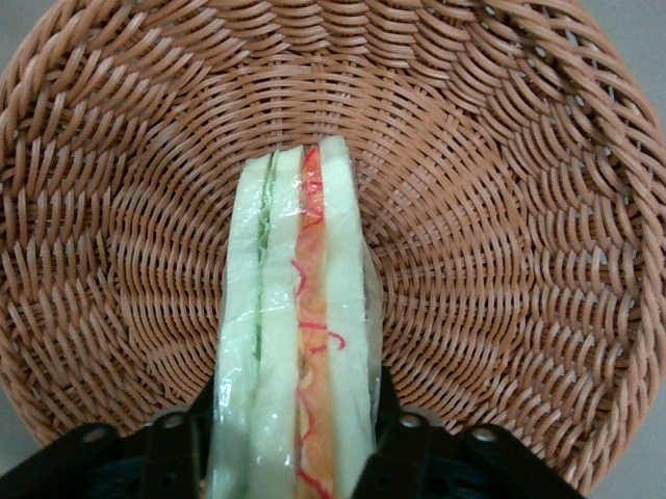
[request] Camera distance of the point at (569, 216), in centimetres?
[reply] 17.0
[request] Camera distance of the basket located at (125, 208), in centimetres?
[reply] 20.5
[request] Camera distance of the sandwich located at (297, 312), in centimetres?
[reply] 13.0
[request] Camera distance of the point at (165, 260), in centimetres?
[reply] 21.0
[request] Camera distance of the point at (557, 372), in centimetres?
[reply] 18.6
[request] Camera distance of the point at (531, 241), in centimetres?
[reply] 19.1
